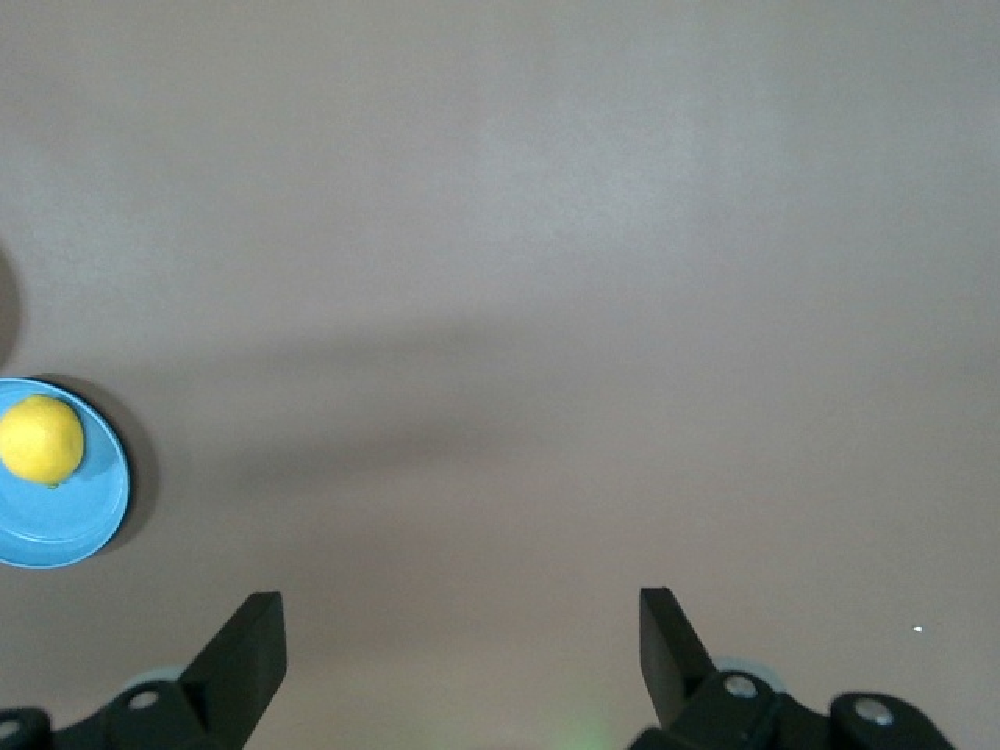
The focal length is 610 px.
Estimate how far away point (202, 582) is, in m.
0.634
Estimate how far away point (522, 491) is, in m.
0.611
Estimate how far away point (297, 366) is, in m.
0.590
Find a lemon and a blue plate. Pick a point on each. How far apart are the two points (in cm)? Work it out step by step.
Lemon: at (39, 428), depth ≈ 55.0 cm
Blue plate: at (57, 527), depth ≈ 61.2 cm
Offset across the image ≈ 11.0 cm
Depth offset = 61.2 - 55.0 = 6.2 cm
Total distance = √(offset across the image² + depth offset²) = √(11.0² + 6.2²) = 12.6 cm
